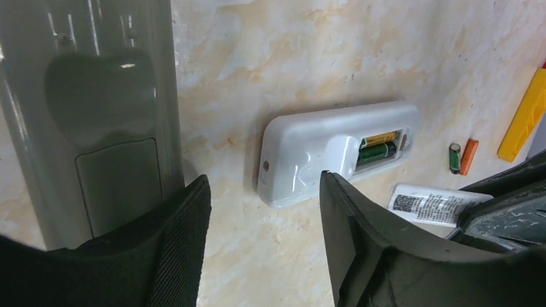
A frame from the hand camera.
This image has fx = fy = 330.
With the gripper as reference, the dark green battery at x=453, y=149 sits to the right.
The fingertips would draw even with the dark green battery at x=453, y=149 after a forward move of 0.13 m.
